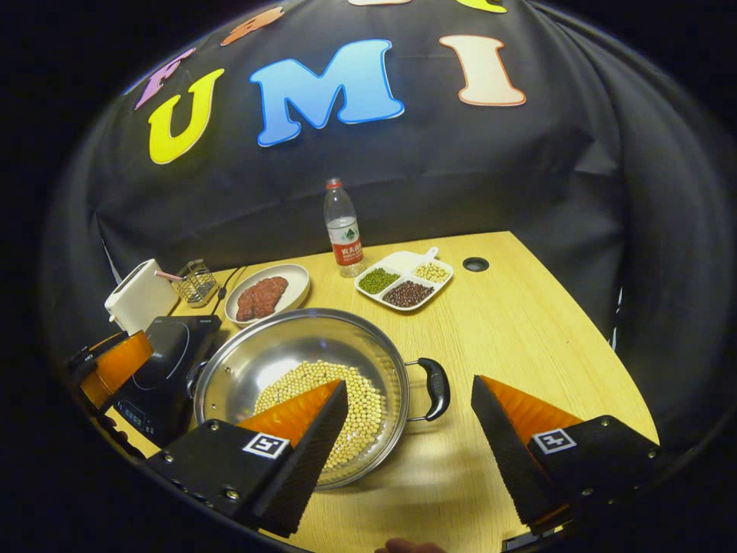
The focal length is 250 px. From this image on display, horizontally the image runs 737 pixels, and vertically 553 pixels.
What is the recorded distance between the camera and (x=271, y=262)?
2.231ft

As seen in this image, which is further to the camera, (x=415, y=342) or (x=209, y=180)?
(x=209, y=180)

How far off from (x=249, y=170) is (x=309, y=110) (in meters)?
0.22

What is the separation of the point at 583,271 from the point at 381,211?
58.3 centimetres

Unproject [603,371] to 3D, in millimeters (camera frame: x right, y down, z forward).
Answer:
(311, 147, 192)

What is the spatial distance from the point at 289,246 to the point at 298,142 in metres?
0.31

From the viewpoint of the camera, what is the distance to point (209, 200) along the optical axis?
0.55 m

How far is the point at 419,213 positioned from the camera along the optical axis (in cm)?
56.6

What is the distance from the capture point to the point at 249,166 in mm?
504

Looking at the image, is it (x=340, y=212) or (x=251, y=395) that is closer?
(x=251, y=395)

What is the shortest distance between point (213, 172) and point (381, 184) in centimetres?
45.9

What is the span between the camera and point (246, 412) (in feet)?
0.83

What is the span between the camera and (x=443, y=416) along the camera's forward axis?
231 mm

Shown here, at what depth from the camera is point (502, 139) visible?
1.364ft

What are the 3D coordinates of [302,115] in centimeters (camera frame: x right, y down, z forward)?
(-16.6, -41.0, 43.2)

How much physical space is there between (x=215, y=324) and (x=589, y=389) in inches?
23.78

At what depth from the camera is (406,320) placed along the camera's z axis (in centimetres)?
38.6

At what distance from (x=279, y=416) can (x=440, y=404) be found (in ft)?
0.49

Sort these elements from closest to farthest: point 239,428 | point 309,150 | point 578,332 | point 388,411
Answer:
1. point 239,428
2. point 388,411
3. point 578,332
4. point 309,150

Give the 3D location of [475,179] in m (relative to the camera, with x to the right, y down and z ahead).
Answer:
(0.241, -0.261, 0.493)

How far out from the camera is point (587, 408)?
16.3 centimetres

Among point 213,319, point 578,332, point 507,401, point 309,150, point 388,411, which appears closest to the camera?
point 507,401
